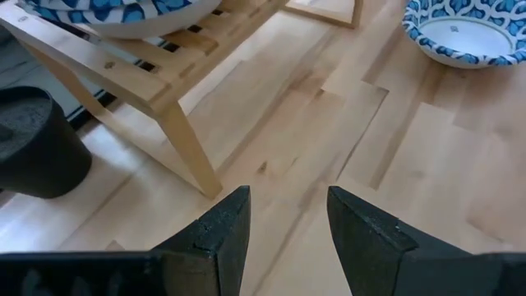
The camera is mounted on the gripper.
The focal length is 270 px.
How far apart are the jaw tips and the black pot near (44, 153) in inches? Just the number. 11.9
